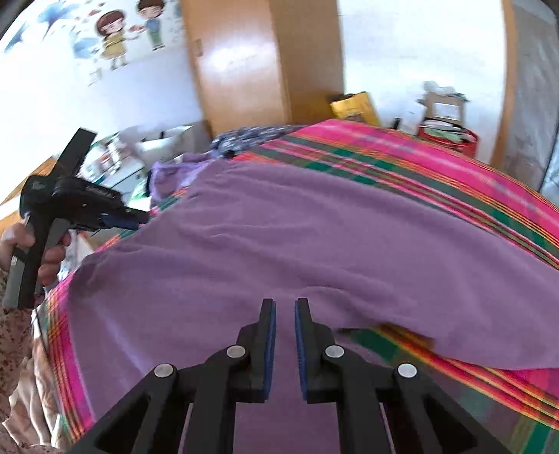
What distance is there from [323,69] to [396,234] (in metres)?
1.231

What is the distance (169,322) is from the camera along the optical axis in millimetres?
174

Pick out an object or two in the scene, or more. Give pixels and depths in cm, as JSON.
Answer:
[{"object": "wooden wardrobe", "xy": [243, 51], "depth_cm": 85.0}, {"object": "red tub", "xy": [448, 136], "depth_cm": 79.8}, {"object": "purple garment", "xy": [289, 224], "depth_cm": 24.8}, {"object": "cardboard box", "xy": [442, 107], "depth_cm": 82.2}, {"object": "yellow box", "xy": [356, 107], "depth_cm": 116.4}]

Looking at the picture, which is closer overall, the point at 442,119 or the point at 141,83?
the point at 442,119

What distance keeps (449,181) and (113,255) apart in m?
0.494

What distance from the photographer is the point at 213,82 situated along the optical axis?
3.194 feet

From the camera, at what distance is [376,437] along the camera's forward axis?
3.5cm

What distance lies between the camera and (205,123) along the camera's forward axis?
5.096 feet

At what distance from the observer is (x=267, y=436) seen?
10.1 cm

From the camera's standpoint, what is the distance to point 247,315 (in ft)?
0.559

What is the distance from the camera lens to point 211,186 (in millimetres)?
331

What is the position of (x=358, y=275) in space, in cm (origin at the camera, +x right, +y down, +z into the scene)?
(6.2, 3.8, 17.7)

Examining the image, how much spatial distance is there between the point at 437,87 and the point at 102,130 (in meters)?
1.868

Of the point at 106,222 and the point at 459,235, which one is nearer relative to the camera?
the point at 459,235

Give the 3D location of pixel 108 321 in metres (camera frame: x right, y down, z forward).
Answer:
(-0.174, 0.091, 0.178)

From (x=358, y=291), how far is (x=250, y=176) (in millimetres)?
225

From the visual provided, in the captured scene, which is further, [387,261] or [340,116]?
[340,116]

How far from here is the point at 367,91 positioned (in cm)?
118.9
